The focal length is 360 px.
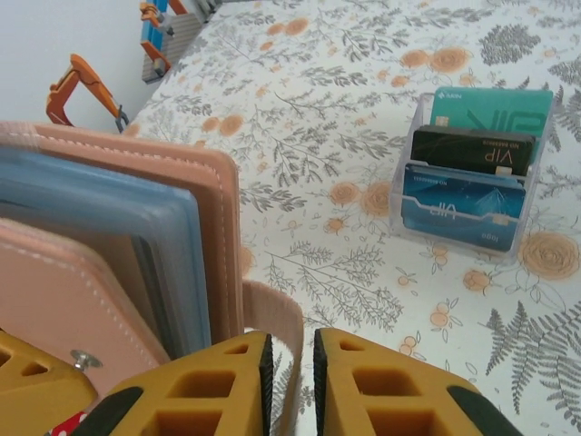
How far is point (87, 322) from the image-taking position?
85 mm

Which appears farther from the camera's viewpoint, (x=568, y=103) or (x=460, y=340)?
(x=568, y=103)

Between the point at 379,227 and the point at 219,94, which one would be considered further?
the point at 219,94

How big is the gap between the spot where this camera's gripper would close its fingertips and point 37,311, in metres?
0.069

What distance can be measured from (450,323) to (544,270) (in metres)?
0.083

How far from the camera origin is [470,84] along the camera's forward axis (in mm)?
383

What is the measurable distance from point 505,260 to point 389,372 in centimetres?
26.9

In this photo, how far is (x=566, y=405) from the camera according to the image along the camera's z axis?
0.772 ft

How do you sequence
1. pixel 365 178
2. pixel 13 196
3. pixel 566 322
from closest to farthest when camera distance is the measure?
pixel 13 196, pixel 566 322, pixel 365 178

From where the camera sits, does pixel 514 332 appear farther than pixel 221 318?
Yes

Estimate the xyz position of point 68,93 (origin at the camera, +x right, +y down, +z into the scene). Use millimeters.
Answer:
(-388, -216, 617)

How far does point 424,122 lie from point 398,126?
0.079m

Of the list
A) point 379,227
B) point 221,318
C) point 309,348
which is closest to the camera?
point 221,318

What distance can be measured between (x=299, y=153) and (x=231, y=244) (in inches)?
14.07

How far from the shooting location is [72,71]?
2.012 feet

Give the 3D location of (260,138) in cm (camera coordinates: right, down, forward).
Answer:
(-4.2, -10.5, 47.8)

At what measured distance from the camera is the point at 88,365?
0.348 ft

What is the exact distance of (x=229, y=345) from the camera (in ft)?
0.264

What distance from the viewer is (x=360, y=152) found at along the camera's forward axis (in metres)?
0.401

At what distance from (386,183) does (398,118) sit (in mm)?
86

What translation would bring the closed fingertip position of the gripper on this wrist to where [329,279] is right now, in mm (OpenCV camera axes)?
(36, 26, 252)

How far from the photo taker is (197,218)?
85 millimetres

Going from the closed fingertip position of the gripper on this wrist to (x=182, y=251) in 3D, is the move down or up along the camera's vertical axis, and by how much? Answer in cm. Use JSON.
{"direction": "up", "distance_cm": 2.6}

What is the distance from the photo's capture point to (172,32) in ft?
2.425

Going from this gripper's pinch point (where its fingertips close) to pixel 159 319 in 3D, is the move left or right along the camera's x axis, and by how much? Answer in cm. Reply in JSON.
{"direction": "left", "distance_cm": 3.2}

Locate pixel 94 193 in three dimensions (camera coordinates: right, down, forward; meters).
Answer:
(-0.044, -0.005, 0.080)

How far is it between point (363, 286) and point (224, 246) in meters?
0.257
